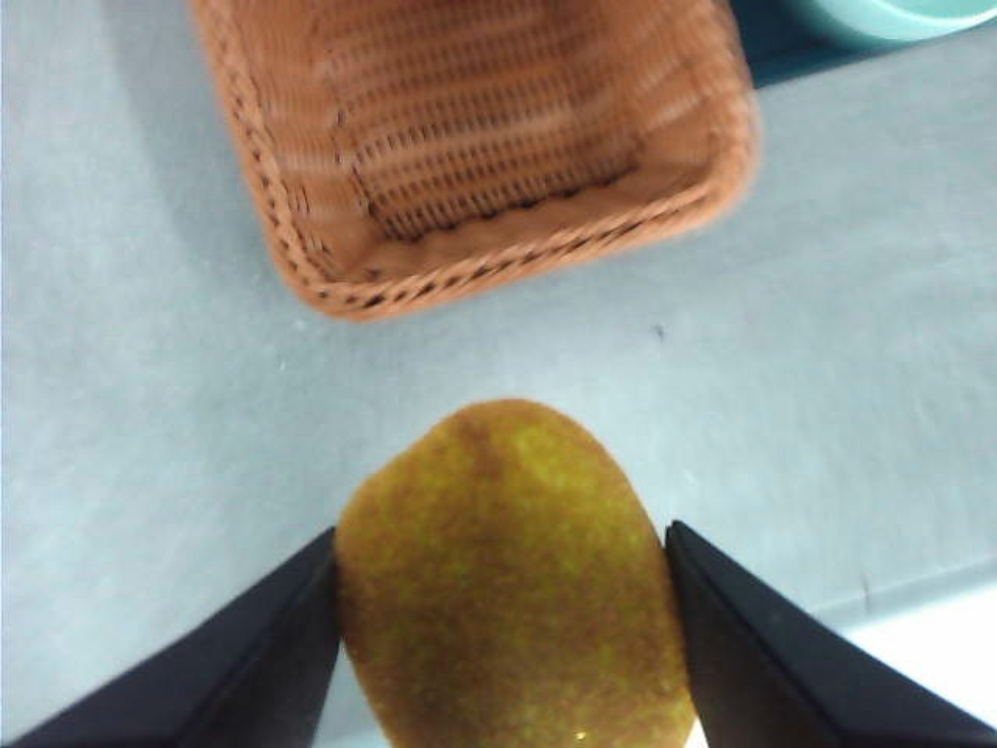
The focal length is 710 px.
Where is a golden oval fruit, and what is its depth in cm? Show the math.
Pixel: (514, 585)
Edges: (341, 617), (665, 560)
Size in the image = sqrt((665 - 341)**2 + (617 - 560)**2) = 329 px
True size ~ 5.0 cm
Distance = focal length * true size / size in the image = 710 * 5.0 / 329 = 10.8 cm
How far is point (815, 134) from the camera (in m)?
0.34
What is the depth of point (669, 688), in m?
0.10
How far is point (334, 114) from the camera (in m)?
0.33
